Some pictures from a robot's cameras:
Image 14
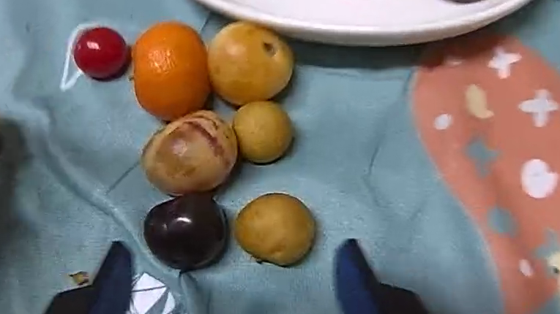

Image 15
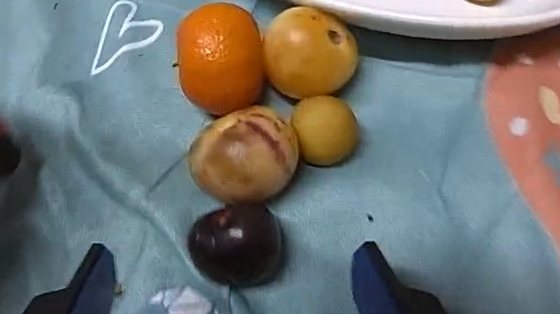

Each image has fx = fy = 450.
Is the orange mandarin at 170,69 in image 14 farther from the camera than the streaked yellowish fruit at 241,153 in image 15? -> yes
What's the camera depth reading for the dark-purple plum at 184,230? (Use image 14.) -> roughly 16.3 cm
